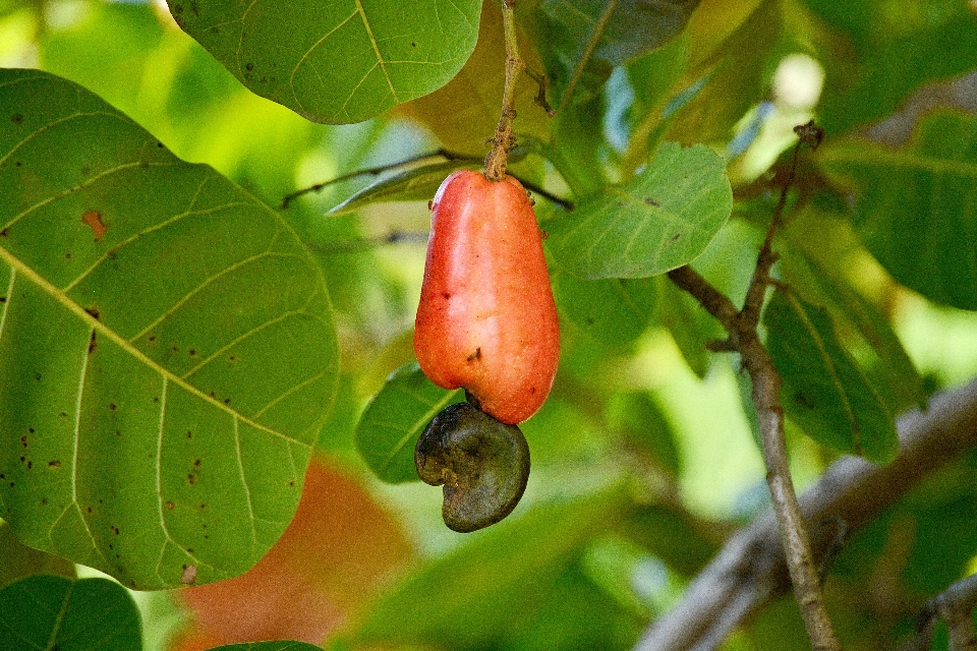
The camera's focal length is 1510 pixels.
how wide is the red cashew apple, more than 7.3 centimeters?
Answer: no
Give me the range from the camera to the green leaf at (646, 218). A rough figure will do. Reply in plain English.
Answer: The camera is separated from the green leaf at (646, 218) by 46 centimeters.
